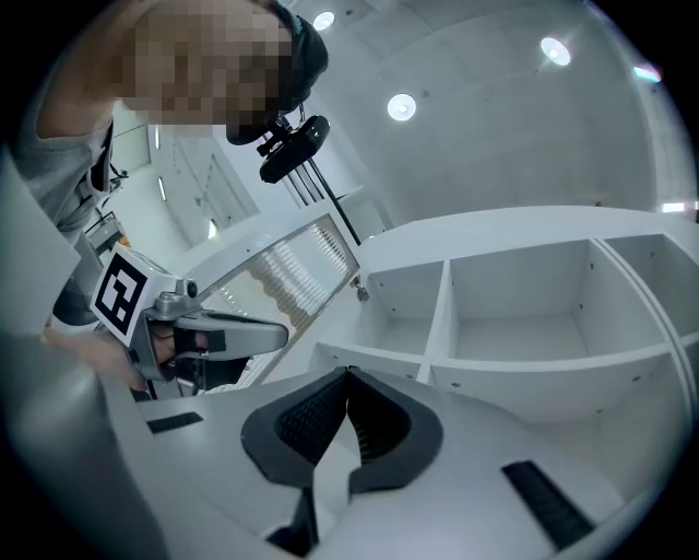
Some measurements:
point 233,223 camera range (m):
2.26
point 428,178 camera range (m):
3.35
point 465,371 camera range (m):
0.18
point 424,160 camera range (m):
3.02
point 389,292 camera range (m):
0.60
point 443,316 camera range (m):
0.28
